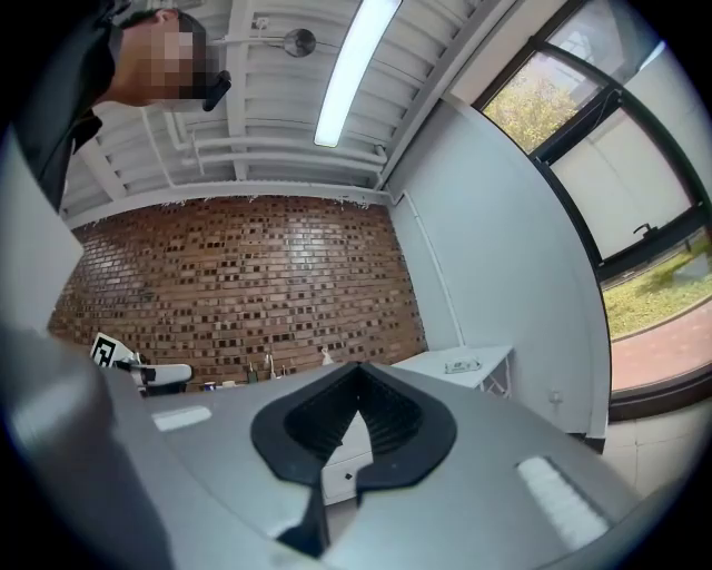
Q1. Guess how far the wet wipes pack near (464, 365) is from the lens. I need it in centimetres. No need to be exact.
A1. 68 cm

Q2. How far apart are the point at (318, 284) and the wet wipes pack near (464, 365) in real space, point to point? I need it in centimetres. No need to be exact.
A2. 114 cm

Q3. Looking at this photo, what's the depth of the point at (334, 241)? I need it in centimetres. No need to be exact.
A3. 155 cm

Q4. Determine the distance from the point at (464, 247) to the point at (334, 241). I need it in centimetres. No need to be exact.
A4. 112 cm

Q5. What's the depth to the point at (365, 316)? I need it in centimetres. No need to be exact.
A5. 140 cm

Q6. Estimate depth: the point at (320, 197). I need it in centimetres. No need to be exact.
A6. 170 cm

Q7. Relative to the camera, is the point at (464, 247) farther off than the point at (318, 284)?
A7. nope

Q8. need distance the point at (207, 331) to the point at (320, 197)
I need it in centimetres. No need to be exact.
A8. 161 cm

